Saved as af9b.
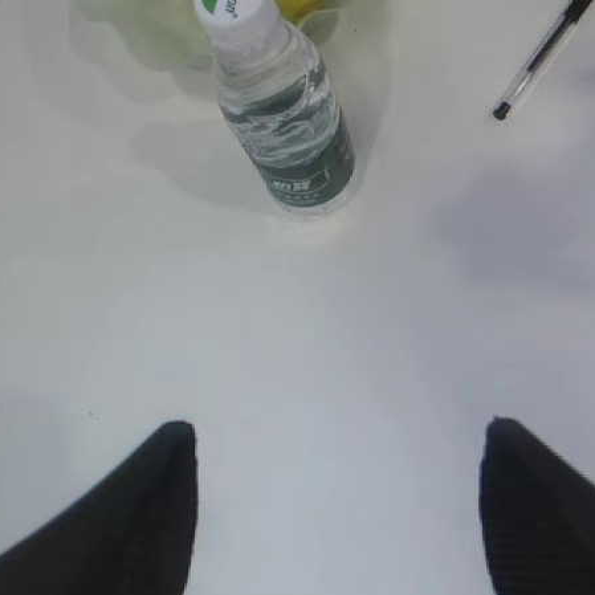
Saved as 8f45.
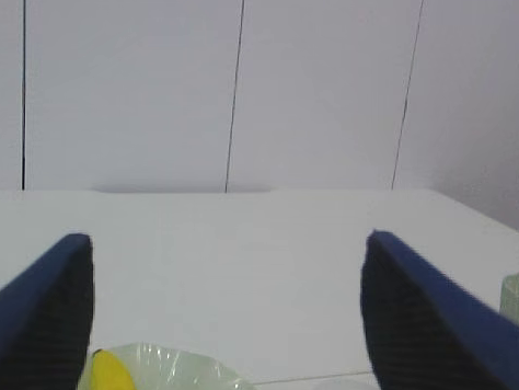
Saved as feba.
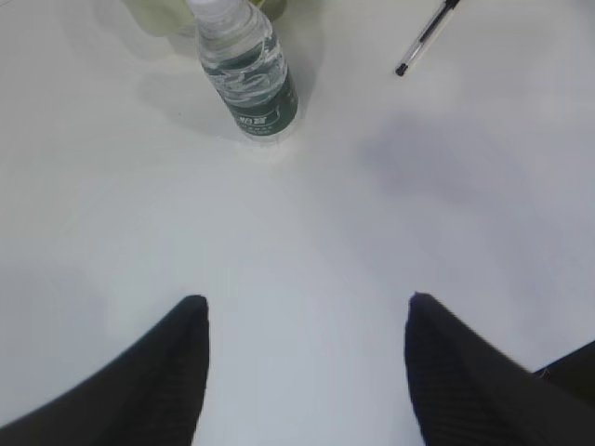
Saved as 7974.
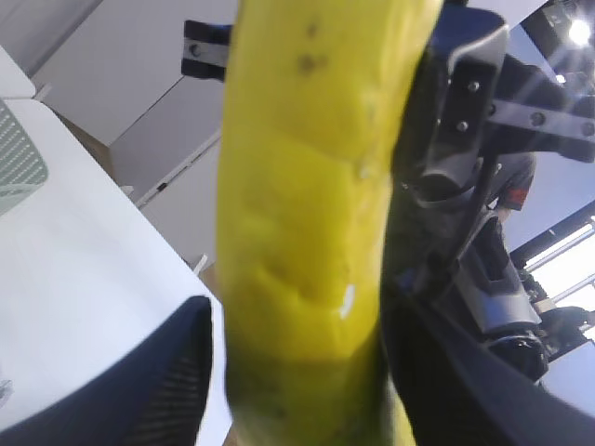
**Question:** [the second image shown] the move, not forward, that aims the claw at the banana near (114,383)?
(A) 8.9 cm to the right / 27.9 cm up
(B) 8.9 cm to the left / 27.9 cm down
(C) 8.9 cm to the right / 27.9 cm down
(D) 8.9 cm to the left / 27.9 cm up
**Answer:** (B)

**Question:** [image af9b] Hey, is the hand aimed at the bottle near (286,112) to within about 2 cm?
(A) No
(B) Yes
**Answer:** (A)

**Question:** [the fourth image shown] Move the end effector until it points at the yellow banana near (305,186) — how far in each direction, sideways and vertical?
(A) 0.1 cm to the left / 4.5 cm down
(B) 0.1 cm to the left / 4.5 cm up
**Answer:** (B)

